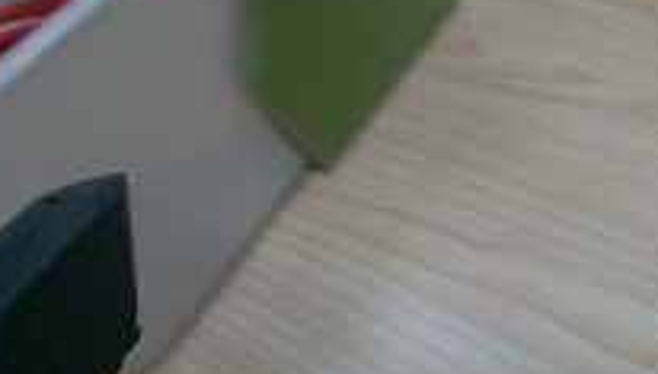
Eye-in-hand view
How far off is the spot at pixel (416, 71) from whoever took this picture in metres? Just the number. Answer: 0.290
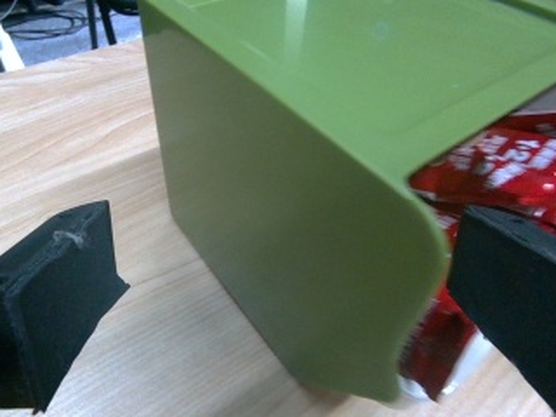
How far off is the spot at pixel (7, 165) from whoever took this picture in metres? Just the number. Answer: 0.240
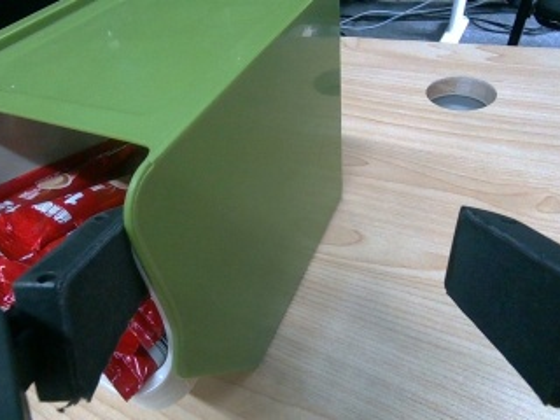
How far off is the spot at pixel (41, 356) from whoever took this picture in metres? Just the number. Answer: 0.061
